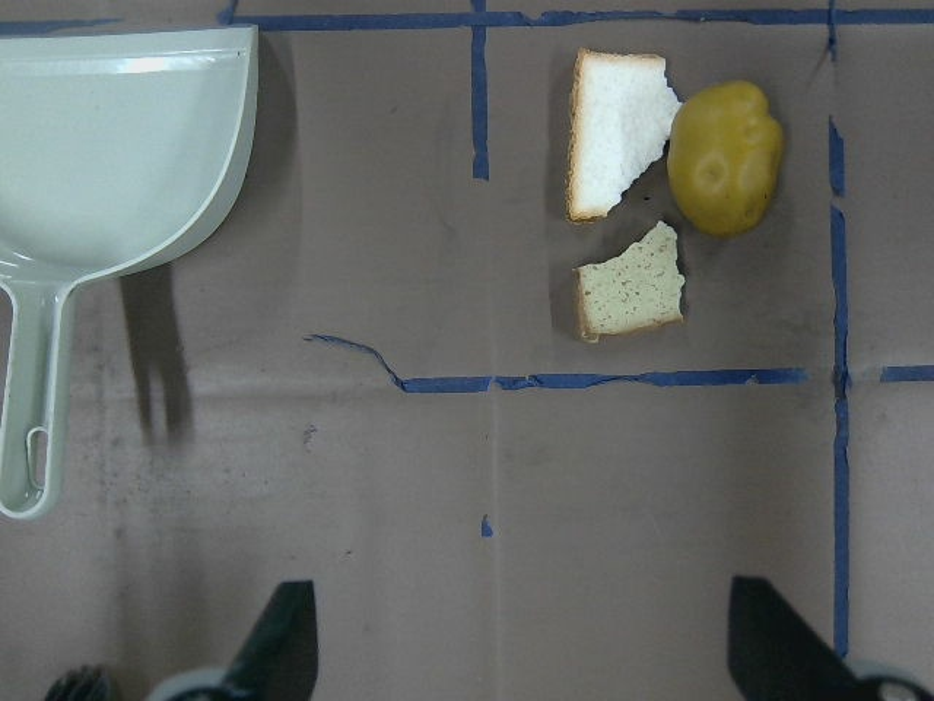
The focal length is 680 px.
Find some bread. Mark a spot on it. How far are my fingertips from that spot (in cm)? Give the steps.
Where the fingertips would meet: pixel (519, 595), depth ≈ 16.0 cm
Bread: pixel (623, 102), depth ≈ 42.9 cm
Ahead = object depth - fingertip depth = 42.9 - 16.0 = 26.9 cm
Right of the fingertips ≈ 8.5 cm
Down from the fingertips ≈ -21.4 cm
Straight-line distance = √(ahead² + right² + down²) = √(26.9² + 8.5² + (-21.4)²) = 35.4 cm
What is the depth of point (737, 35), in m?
0.448
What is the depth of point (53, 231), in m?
0.440
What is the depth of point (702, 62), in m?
0.448
